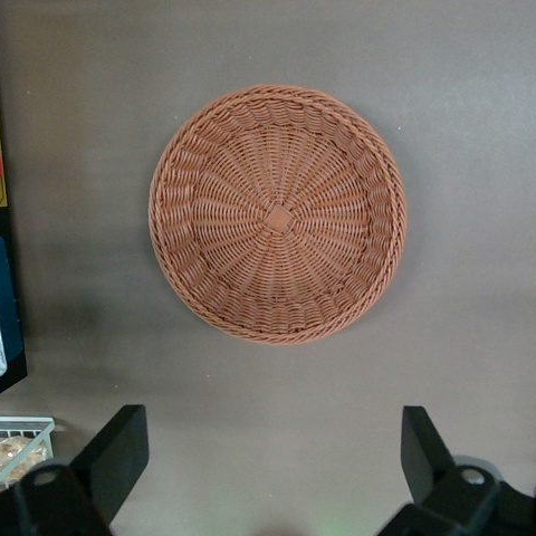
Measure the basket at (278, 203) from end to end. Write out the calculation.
Real span: about 28.9 cm
Edges: (277, 86), (277, 343)
Apparent span = 343 - 86 = 257 px
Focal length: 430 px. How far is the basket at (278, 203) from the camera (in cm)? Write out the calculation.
Depth = focal length * real span / apparent span = 430 * 28.9 / 257 = 48.4 cm
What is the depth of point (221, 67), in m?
0.499
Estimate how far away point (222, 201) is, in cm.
52.7
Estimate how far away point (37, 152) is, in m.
0.531
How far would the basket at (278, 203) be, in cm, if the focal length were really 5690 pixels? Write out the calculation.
Depth = focal length * real span / apparent span = 5690 * 28.9 / 257 = 639.8 cm
